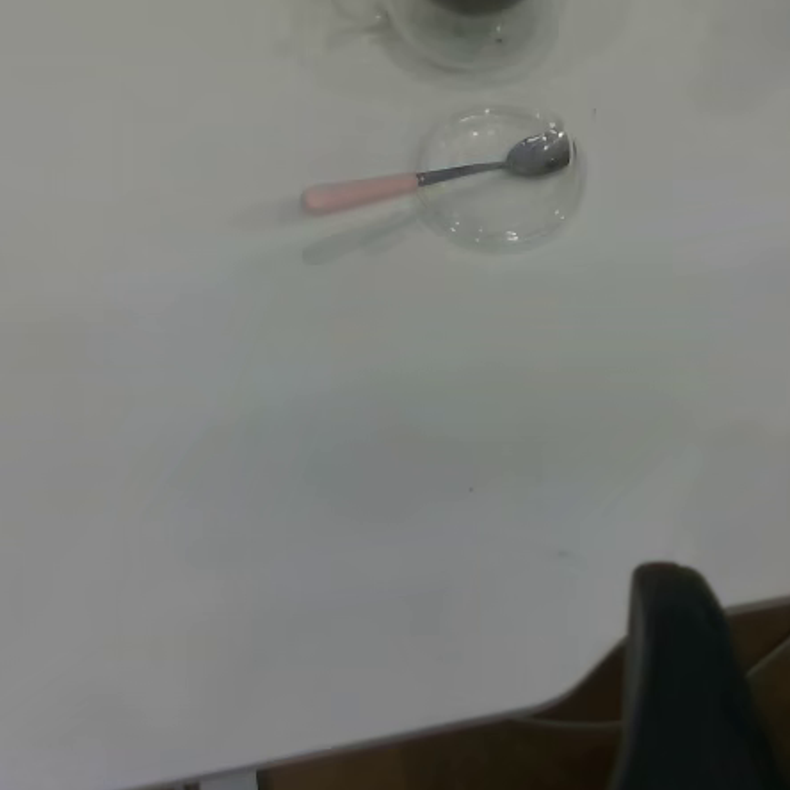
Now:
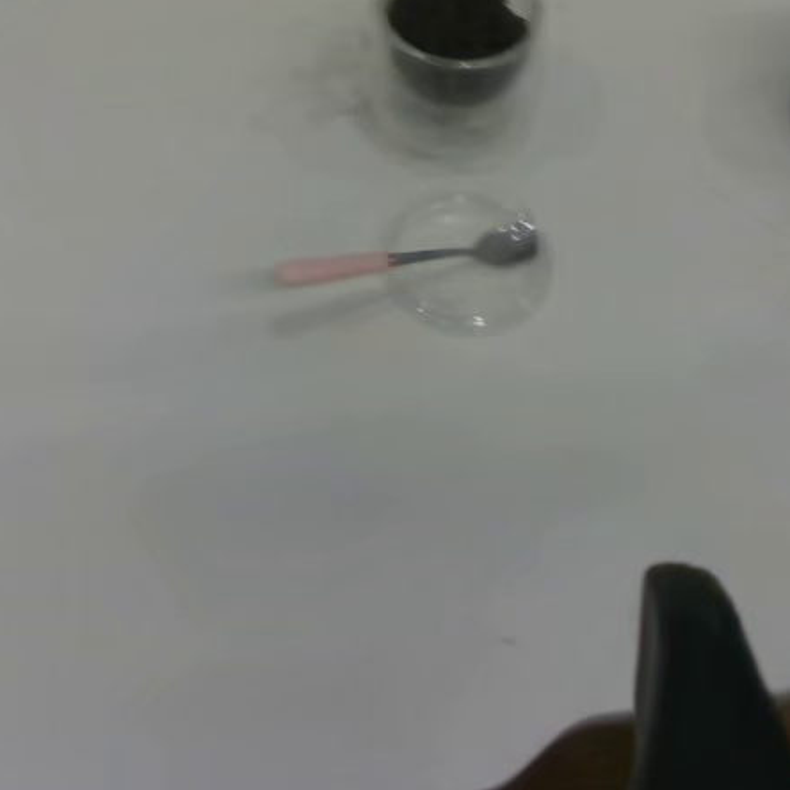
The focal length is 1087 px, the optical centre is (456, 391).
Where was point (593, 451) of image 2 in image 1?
[635, 362]
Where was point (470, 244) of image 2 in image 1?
[500, 158]
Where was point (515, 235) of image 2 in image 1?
[544, 145]
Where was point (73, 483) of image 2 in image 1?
[118, 421]
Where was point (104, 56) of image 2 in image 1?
out of view
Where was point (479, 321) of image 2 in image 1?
[513, 236]
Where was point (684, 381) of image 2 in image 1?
[726, 286]
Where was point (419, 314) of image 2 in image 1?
[451, 233]
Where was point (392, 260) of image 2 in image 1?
[421, 180]
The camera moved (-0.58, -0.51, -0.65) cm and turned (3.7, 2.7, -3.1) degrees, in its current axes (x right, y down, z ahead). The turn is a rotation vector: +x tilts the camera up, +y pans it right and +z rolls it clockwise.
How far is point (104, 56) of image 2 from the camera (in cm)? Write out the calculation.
Same point in image 1: out of view, so can't triangulate
Estimated depth ≈ 61.4 cm
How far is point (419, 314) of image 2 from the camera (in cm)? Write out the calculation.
Same point in image 1: (451, 233)
Lens distortion: small
Corrected for the turn = (451, 233) rotated by (-3.7, -2.7, 3.1) degrees = (407, 303)
Shift in x = 407 − 419 = -12 px
Pixels from centre = 407 − 456 = -49 px
Depth = (focal length × move right − pixels from centre × move ahead) ÷ shift = (1087 × (-0.58) − (-49) × (-0.65)) ÷ (-12) = (-630.46 − 31.85) ÷ (-12) = -662.31 ÷ (-12) = 55.2 cm
